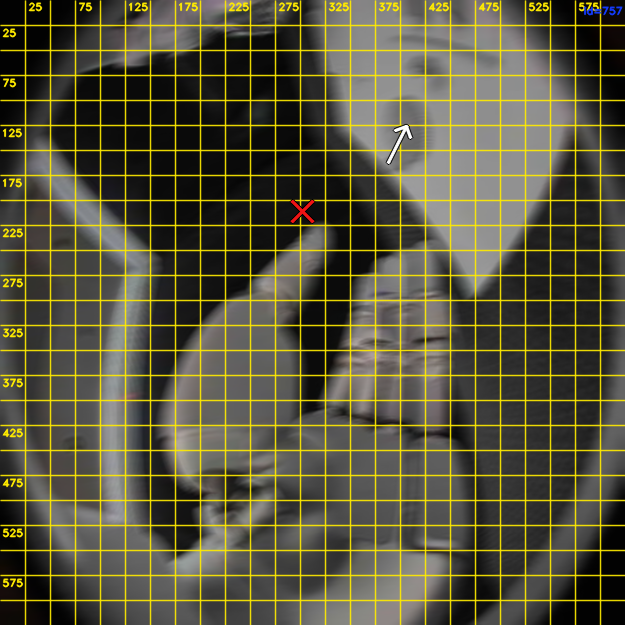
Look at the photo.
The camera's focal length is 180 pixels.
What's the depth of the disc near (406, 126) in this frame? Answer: roughly 5.0 inches
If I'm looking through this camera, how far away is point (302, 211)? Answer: roughly 48.8 inches
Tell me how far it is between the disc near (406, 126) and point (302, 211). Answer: roughly 47.7 inches
